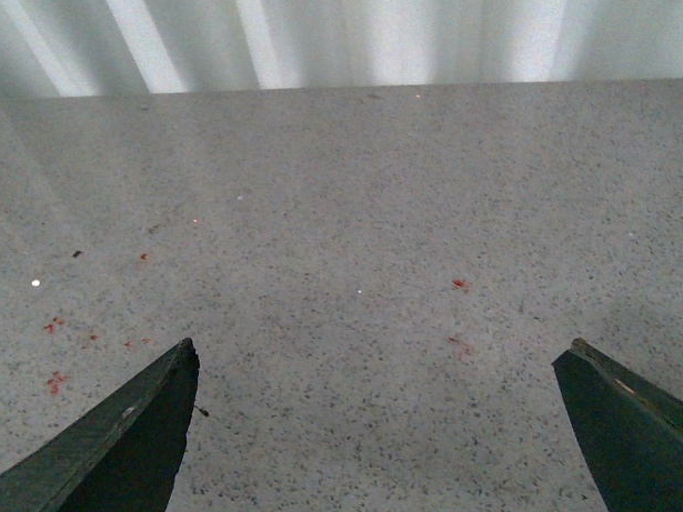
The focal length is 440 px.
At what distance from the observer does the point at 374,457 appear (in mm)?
222

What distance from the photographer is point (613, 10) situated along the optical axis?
42.1 cm

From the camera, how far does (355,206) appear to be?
36.5 centimetres

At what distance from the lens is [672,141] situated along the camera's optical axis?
0.378 m

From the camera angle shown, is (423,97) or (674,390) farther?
(423,97)

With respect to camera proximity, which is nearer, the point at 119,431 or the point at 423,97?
the point at 119,431

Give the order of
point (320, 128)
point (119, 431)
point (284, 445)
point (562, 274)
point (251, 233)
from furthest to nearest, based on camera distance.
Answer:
point (320, 128), point (251, 233), point (562, 274), point (284, 445), point (119, 431)

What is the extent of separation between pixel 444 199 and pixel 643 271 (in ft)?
0.474

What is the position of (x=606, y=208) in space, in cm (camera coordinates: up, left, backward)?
(3.5, -19.7, -33.0)

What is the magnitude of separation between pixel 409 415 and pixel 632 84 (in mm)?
426

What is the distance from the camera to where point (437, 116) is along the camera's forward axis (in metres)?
0.453

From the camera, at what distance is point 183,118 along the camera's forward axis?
0.514 meters

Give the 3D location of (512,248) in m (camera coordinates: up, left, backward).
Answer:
(0.005, -0.120, -0.313)

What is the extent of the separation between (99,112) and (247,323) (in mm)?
423

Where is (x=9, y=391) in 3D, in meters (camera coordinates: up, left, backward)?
(-0.086, 0.211, -0.274)

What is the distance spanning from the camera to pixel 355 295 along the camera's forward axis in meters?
0.297

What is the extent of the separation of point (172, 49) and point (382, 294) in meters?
0.425

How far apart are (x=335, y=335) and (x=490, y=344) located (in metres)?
0.092

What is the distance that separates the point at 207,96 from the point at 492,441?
503 millimetres

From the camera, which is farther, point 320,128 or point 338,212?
point 320,128

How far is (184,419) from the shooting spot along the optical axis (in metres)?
0.091

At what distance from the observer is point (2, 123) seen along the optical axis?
1.863ft

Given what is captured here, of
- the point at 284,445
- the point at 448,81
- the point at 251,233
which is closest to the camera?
the point at 284,445
